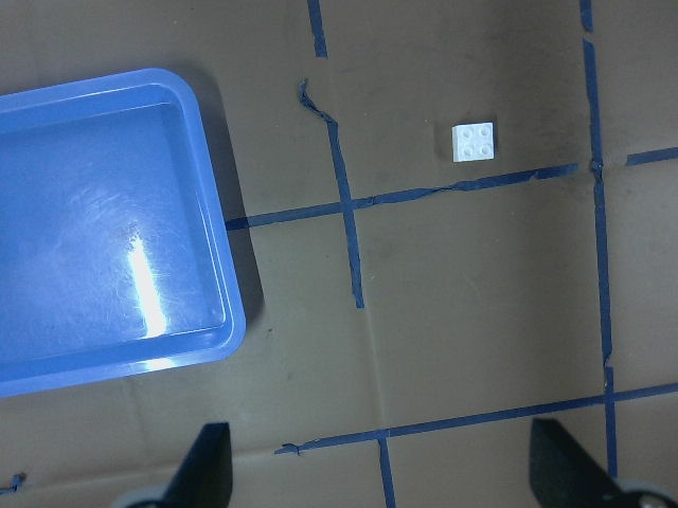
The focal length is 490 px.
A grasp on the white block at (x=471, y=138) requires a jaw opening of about 1.4 in.
